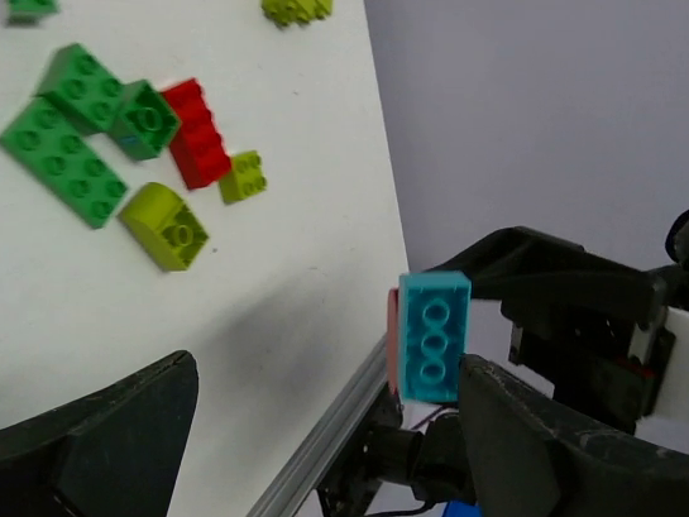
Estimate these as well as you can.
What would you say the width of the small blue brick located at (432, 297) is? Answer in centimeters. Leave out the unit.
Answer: 3.4
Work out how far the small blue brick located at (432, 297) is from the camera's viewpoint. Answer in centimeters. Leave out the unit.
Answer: 23.8
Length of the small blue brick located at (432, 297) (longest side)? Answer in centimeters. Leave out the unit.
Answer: 6.7
